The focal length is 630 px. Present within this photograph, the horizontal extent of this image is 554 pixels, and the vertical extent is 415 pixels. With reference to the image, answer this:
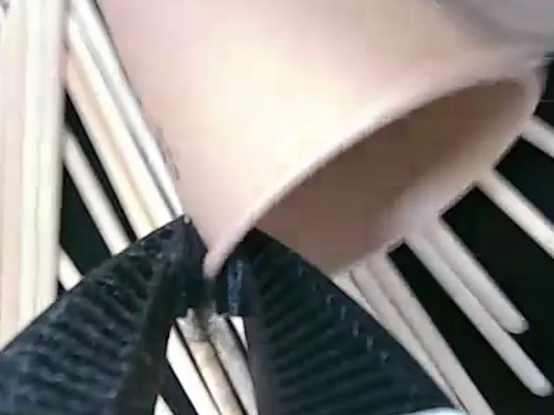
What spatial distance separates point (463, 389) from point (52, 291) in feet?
0.41

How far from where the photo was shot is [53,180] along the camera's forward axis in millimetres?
187

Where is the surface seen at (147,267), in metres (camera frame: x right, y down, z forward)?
(-0.024, 0.011, 0.120)

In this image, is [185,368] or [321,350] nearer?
[321,350]

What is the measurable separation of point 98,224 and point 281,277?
0.09 m

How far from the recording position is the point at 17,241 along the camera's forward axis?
0.617ft

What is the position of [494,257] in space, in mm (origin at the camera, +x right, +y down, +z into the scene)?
(63, 14, 189)

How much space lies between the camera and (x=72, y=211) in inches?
7.48

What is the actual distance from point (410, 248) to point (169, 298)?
0.09 meters

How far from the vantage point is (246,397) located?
189 millimetres

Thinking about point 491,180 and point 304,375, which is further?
point 491,180

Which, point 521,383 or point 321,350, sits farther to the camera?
point 521,383

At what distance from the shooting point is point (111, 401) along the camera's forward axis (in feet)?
0.29

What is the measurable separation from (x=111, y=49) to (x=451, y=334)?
0.427ft

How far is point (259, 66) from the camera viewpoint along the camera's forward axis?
0.11 m

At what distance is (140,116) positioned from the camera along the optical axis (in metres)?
0.18

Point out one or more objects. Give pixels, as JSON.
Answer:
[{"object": "tan paper cup", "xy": [281, 80]}]

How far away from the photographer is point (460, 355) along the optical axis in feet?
0.63
